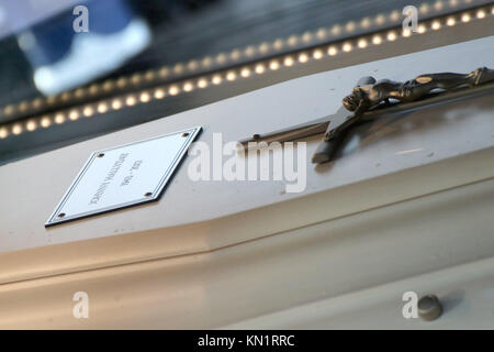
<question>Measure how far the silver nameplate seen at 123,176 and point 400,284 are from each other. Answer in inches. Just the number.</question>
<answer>10.4</answer>
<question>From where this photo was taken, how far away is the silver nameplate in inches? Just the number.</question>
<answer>41.8</answer>
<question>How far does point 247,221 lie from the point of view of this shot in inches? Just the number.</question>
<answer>36.7</answer>
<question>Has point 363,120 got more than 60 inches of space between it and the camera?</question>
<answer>no</answer>
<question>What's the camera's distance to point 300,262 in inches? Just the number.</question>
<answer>36.5</answer>
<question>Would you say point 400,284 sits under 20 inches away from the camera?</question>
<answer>no</answer>
